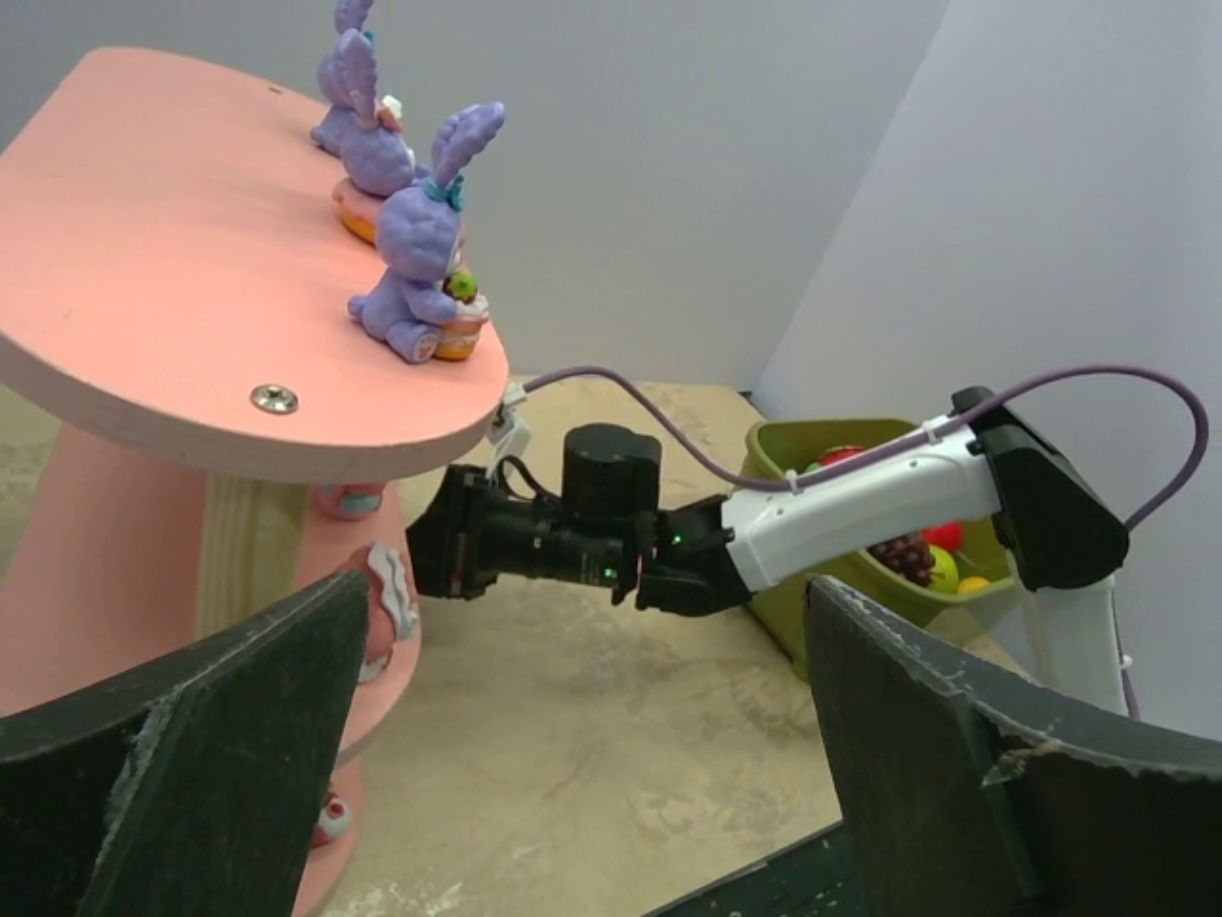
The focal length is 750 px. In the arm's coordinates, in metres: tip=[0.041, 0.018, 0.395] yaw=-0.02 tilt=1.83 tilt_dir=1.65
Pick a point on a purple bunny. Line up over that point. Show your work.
Purple bunny: pixel (405, 310)
Spot straight below the gripper: (529, 706)
Offset right in the picture ≈ -0.066 m
Offset up in the picture ≈ 0.145 m
Picture right, in the arm's axes = (cos(yaw), sin(yaw)) = (cos(-0.02), sin(-0.02)) = (1.000, -0.020)
Picture up, in the arm's axes = (-sin(yaw), cos(yaw)) = (0.020, 1.000)
Move = offset right * picture right + offset up * picture up = -0.066 * (1.000, -0.020) + 0.145 * (0.020, 1.000) = (-0.063, 0.146) m
Goal = tip + move = (0.041, 0.018) + (-0.063, 0.146) = (-0.022, 0.164) m
Distance to move = sqrt((-0.063)^2 + 0.146^2) = 0.159 m
Lined up already (within 0.02 m)? 0.159 >= 0.02, so no
